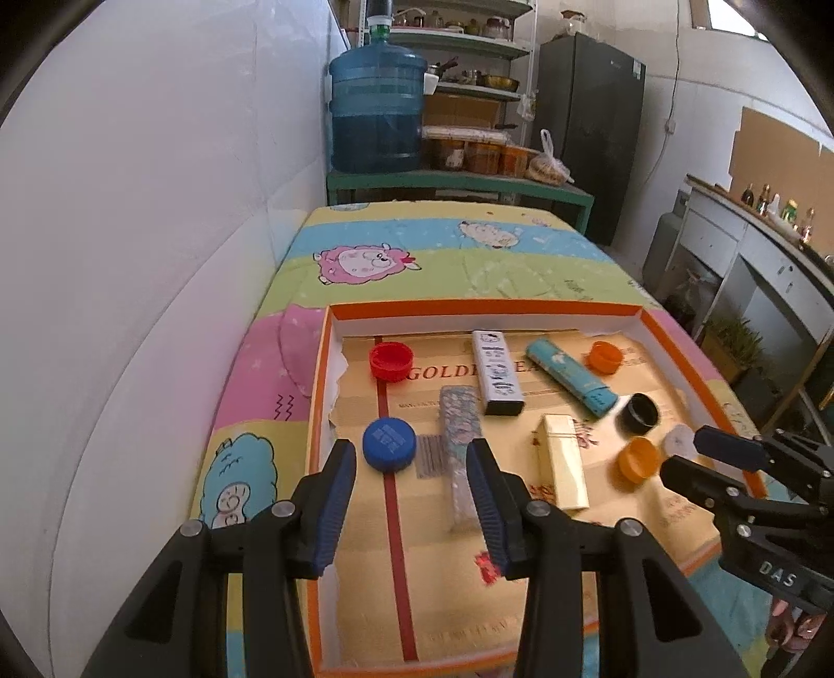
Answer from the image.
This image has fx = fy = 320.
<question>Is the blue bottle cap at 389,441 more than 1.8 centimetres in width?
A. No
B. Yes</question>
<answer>B</answer>
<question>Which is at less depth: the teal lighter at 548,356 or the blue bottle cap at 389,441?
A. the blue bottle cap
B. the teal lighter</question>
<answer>A</answer>
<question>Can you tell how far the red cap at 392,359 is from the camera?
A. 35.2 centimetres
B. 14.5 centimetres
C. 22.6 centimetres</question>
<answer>C</answer>
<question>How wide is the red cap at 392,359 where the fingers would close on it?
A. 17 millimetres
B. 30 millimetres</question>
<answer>B</answer>
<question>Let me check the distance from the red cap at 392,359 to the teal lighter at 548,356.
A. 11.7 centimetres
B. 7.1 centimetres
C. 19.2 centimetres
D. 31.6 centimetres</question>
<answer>A</answer>
